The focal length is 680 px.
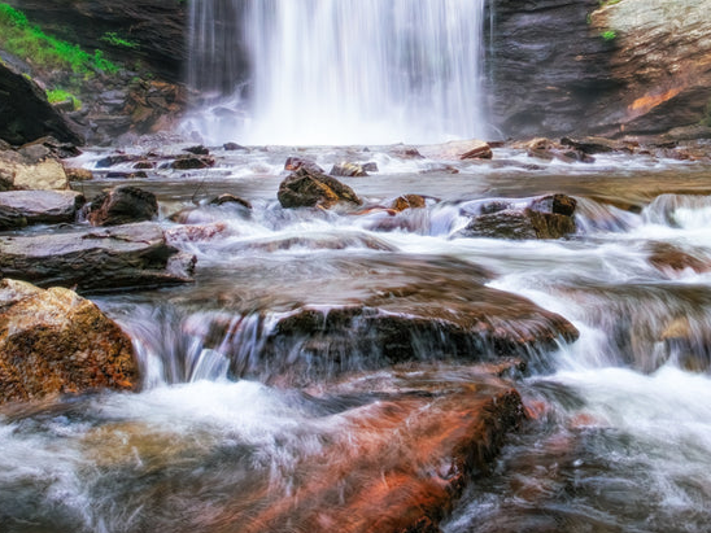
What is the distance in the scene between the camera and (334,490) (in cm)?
204

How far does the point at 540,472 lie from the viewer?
2.28 m

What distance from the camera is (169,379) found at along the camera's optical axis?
3.46 metres

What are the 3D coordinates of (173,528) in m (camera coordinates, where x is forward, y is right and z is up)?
(2.08, -0.43, -0.68)

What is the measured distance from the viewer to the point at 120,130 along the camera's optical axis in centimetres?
1846

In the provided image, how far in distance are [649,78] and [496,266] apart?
1435 centimetres

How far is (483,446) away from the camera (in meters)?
2.32

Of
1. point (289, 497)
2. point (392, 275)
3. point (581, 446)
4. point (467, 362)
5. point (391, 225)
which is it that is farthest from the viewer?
point (391, 225)

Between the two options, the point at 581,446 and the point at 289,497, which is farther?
the point at 581,446

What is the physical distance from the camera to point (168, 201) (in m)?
8.04

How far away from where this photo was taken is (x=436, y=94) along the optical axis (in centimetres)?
1904

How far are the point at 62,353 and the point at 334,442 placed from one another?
52.8 inches

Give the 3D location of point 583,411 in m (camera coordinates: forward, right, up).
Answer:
(2.75, 0.96, -0.60)

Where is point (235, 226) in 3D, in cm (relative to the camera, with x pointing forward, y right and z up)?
(644, -94, 39)

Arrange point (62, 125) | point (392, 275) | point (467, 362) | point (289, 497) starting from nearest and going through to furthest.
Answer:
point (289, 497)
point (467, 362)
point (392, 275)
point (62, 125)

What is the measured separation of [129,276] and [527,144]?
39.9 feet

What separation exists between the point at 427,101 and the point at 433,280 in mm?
15716

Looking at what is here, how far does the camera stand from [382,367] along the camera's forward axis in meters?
3.19

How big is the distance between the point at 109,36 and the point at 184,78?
2051mm

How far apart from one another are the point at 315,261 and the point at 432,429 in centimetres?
274

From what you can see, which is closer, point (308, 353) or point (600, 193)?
point (308, 353)

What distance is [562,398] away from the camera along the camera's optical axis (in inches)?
114
